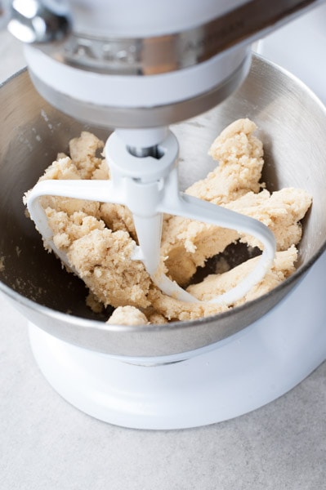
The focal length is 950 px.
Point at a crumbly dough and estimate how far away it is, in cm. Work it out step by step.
Position in the image: (180, 239)
Edge pixels: (58, 247), (308, 207)
Apparent size = sqrt((308 - 58)^2 + (247 - 207)^2) = 253 px
True size ≈ 14.0 cm
Distance from the camera = focal length * true size / apparent size = 950 * 14.0 / 253 = 52.6 cm
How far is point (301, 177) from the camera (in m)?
0.521
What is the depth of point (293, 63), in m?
0.506
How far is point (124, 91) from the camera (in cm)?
35.0
